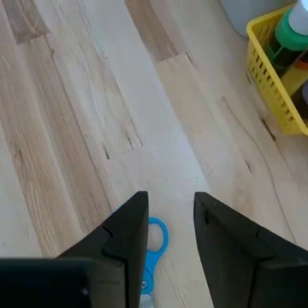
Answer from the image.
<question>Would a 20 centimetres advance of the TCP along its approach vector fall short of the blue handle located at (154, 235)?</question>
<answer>Nope</answer>
